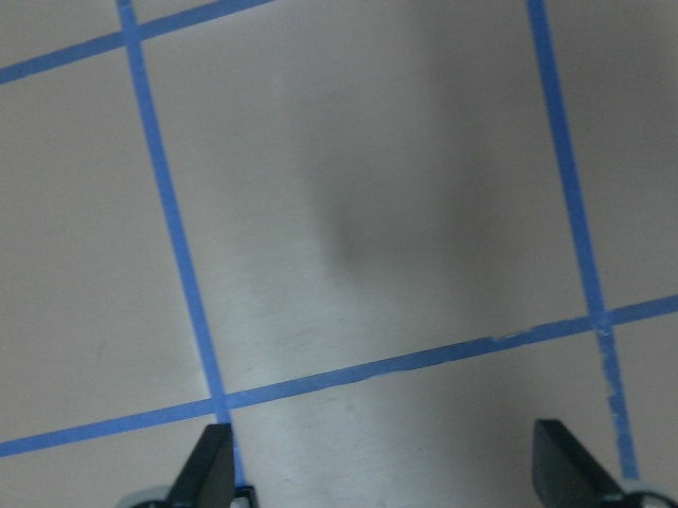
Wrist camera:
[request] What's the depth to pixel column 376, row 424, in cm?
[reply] That's 31.0 centimetres.
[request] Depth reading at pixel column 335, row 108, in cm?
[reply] The depth is 29.9 centimetres.
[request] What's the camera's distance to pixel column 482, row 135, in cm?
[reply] 29.3 centimetres, roughly.
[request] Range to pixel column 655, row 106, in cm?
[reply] I'd say 28.4 centimetres.
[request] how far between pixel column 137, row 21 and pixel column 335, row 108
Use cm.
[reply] Around 13.6 centimetres, point to point.
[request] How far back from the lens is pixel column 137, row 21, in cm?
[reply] The depth is 30.5 centimetres.
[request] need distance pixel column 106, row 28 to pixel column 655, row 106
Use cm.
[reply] ~33.5 centimetres
